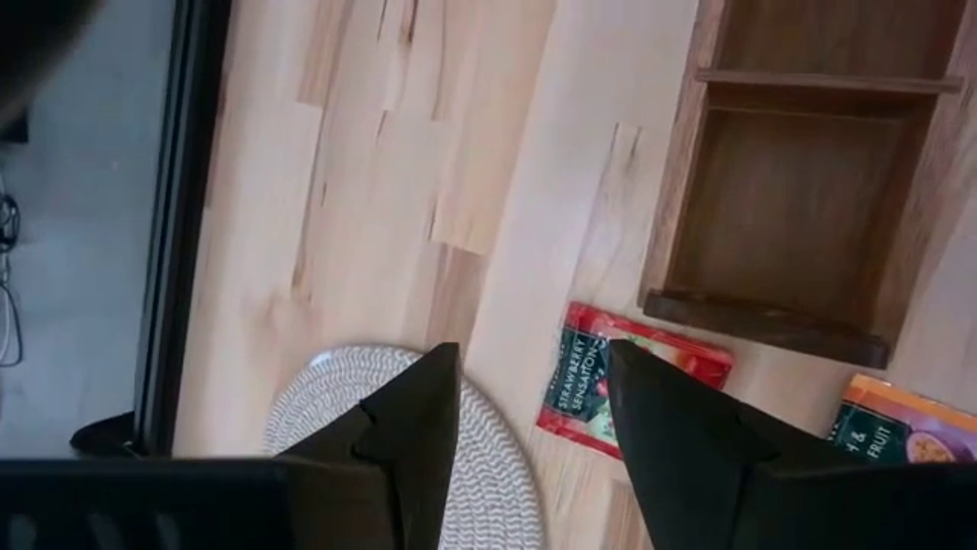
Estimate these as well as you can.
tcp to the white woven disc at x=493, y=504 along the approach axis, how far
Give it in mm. The white woven disc at x=493, y=504: 106 millimeters.
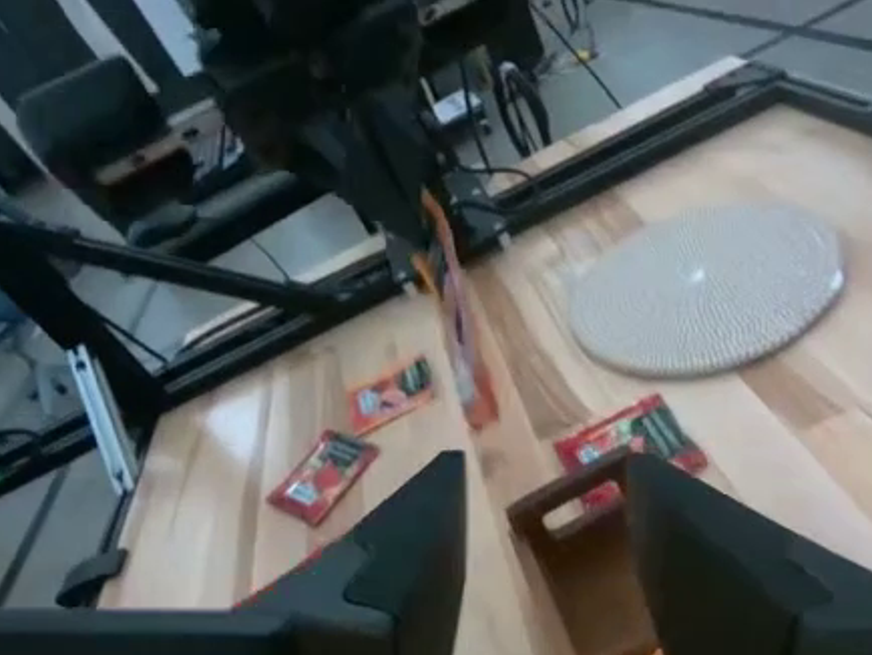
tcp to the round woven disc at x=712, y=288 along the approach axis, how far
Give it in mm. The round woven disc at x=712, y=288: 360 millimeters.
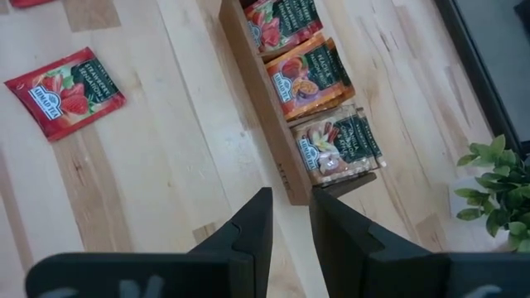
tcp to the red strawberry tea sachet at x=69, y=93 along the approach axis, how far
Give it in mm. The red strawberry tea sachet at x=69, y=93: 155 millimeters.
